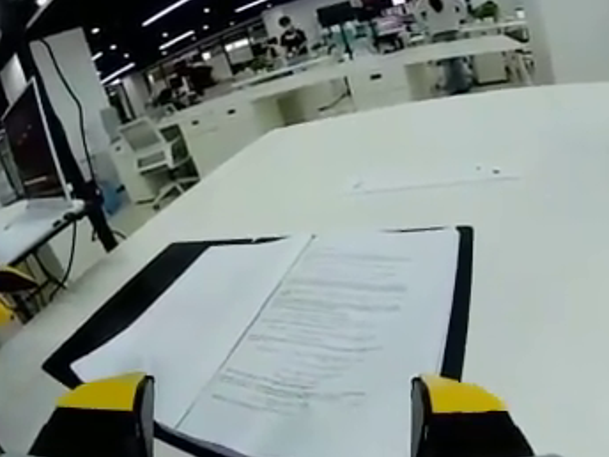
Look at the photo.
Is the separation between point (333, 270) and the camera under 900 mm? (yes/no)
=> Yes.
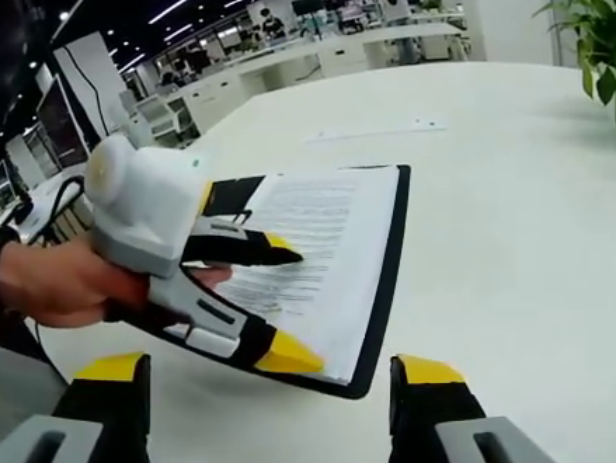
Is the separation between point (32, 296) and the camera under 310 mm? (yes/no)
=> Yes.
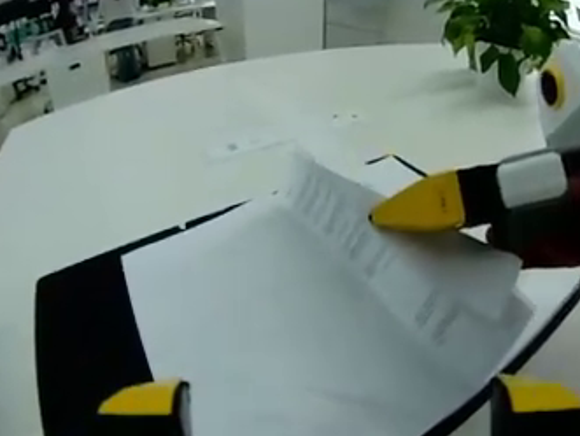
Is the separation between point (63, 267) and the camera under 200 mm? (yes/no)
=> No.
